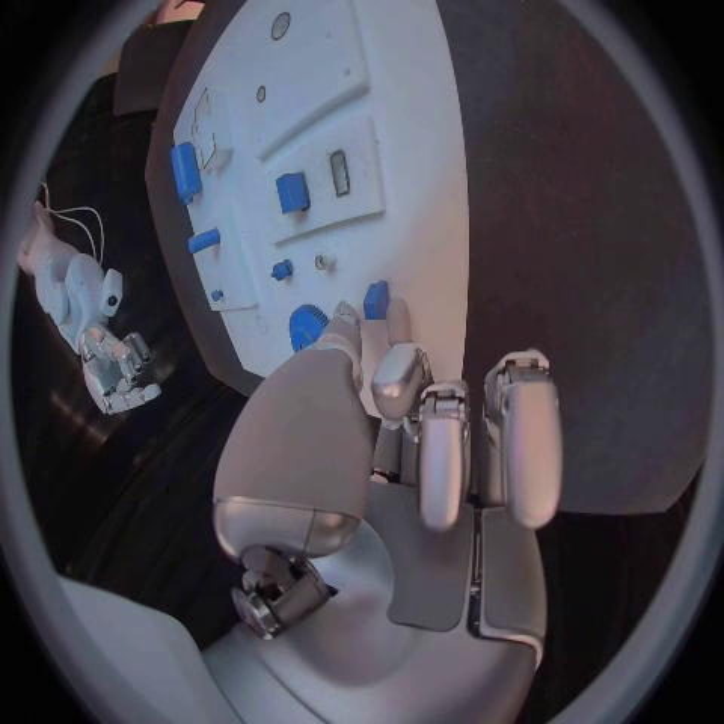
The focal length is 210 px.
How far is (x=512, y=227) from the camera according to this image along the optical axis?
0.091 m

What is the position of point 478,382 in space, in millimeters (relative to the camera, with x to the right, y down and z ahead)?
(91, 12, 148)

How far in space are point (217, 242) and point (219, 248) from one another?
1.2 centimetres

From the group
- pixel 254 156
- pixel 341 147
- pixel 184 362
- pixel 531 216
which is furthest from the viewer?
pixel 184 362

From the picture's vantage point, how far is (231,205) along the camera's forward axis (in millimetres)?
178

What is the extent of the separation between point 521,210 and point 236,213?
26.1cm

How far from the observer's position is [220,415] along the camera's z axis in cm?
95.9

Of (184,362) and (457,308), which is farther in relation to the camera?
(184,362)

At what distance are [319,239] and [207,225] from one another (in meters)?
0.184

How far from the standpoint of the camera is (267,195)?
0.147 m

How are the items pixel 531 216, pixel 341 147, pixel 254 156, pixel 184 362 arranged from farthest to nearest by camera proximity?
1. pixel 184 362
2. pixel 254 156
3. pixel 341 147
4. pixel 531 216

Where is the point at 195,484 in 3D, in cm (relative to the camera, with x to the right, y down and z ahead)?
(-81.4, 47.0, 72.4)

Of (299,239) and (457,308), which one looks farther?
(299,239)

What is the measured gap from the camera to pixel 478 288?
0.118 metres

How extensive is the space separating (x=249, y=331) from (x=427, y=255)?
0.262m

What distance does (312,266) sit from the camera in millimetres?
171

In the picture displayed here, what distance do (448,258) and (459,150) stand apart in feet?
0.178

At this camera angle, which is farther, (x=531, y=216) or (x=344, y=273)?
(x=344, y=273)

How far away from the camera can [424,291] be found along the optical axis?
0.446 feet

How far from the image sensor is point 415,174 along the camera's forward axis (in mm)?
101

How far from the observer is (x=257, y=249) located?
0.192 m

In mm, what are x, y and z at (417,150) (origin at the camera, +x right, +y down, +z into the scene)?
(31, -101, 94)

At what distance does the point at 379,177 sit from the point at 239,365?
37.6cm
